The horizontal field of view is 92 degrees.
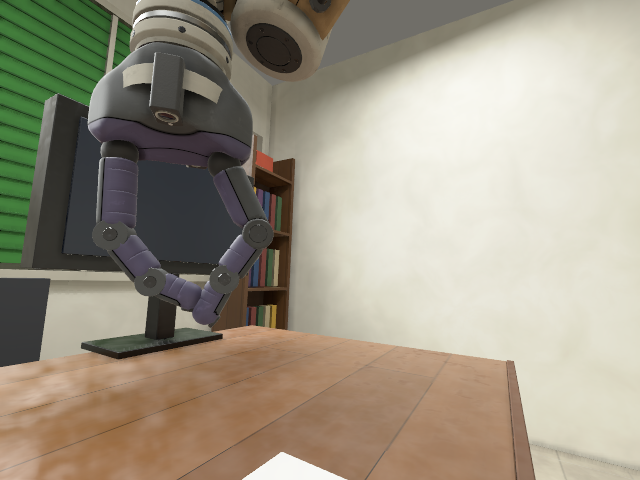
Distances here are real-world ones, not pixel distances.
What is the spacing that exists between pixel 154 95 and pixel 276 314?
2.823 meters

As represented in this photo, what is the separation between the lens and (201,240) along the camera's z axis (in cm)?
87.3

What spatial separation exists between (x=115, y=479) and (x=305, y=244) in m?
2.613

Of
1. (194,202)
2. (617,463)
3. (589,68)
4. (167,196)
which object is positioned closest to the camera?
(167,196)

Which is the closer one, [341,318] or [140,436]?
[140,436]

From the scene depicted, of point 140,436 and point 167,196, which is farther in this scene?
point 167,196

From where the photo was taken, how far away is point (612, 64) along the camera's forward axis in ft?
6.263

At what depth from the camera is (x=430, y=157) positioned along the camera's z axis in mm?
2398

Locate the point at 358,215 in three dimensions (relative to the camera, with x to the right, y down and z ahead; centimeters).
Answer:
(32.9, -20.9, 264.3)

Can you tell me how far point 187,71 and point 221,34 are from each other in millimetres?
43

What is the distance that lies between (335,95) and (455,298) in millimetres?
2082

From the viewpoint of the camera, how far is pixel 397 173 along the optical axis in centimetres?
251.5

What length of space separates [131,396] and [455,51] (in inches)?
114.26

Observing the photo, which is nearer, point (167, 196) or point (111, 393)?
point (111, 393)

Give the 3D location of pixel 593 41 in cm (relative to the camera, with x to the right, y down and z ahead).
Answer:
(174.3, -126.5, 197.1)

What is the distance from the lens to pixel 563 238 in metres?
1.925

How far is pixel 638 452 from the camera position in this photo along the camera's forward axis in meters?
1.653

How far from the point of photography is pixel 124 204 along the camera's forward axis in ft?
0.578

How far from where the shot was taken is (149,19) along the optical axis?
17.3cm

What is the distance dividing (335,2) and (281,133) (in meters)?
3.180

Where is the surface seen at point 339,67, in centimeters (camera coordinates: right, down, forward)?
(18.5, -163.4, 292.9)

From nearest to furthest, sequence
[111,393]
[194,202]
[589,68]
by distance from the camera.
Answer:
[111,393] < [194,202] < [589,68]

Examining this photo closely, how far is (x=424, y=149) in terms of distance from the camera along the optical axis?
2.429 m
